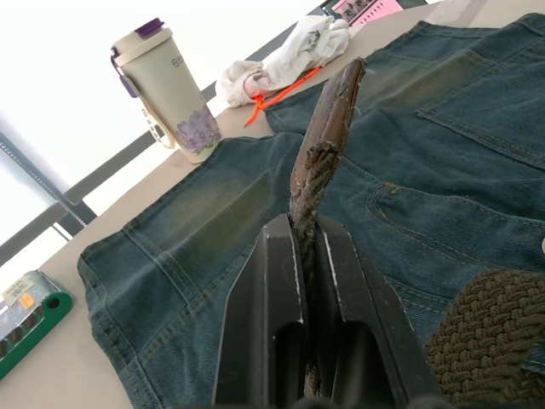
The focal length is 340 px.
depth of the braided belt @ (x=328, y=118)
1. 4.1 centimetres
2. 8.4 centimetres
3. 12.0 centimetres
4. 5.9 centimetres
2
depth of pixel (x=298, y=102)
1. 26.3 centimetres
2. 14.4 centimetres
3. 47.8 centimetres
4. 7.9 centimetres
3
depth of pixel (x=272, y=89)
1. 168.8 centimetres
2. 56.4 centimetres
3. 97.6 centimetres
2
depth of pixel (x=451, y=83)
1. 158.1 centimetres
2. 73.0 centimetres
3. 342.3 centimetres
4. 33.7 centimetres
4
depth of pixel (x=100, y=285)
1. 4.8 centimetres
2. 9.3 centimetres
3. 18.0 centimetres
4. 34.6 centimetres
4
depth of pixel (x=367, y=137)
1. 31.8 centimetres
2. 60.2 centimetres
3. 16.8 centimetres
1
